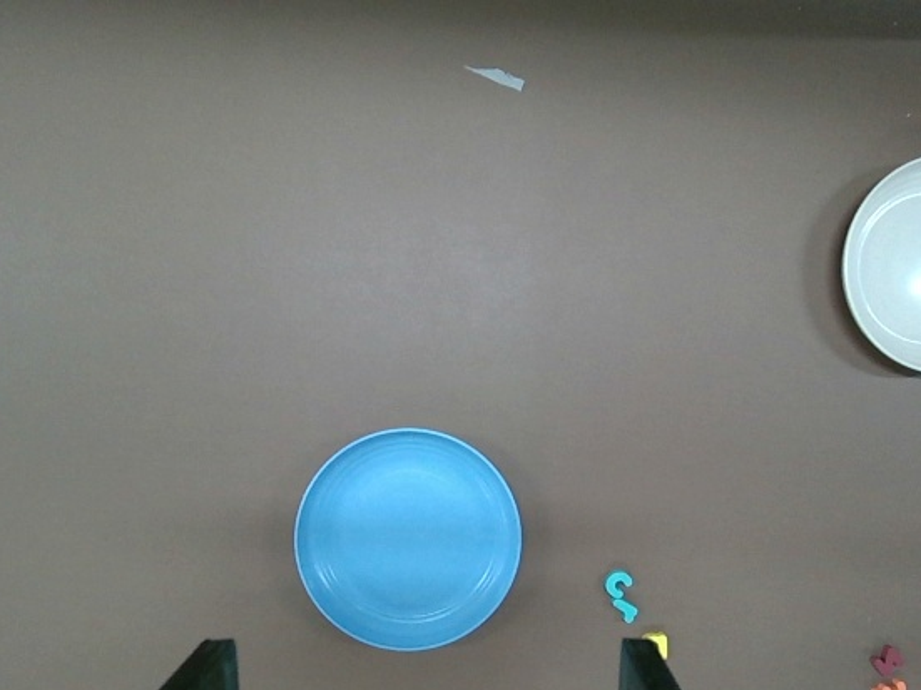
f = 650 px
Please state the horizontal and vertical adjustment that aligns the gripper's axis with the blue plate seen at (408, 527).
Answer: Left by 1.9 in / down by 3.3 in.
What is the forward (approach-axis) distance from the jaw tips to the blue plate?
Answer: 16.5 in.
